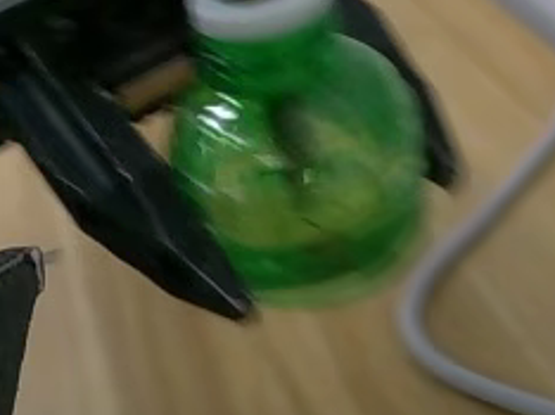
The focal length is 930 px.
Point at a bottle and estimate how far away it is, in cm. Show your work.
Location: (295, 133)
Opposite edges: (191, 199), (389, 64)
Apparent size = sqrt((389 - 191)^2 + (199 - 64)^2) = 240 px
Physical size ≈ 4.2 cm
Distance = focal length * physical size / apparent size = 930 * 4.2 / 240 = 16.3 cm
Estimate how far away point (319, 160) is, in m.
0.158
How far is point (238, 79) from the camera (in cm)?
15.4
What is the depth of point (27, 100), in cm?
18.7
